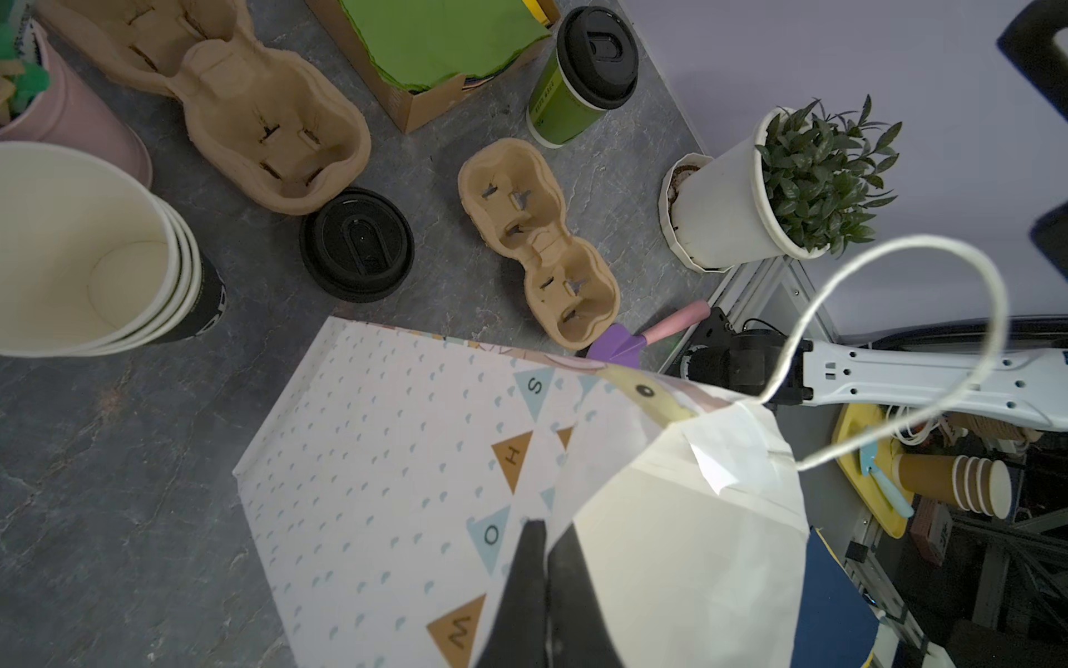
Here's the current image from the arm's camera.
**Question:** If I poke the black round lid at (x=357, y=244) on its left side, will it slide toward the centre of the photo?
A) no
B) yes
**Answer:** B)

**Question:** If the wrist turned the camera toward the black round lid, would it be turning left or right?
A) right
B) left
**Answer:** B)

